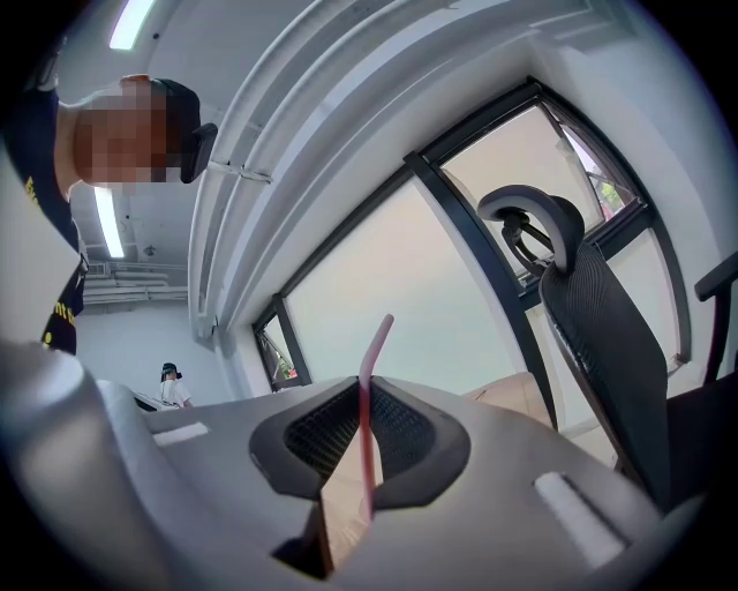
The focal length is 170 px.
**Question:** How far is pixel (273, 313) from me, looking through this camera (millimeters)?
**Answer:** 1793 mm

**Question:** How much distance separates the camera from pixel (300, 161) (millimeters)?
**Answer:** 801 mm

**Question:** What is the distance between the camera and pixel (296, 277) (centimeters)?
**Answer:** 148.8 cm

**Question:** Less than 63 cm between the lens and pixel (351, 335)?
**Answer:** no

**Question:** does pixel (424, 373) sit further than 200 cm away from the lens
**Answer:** no

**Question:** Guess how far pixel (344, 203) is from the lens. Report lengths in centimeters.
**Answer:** 97.4 cm

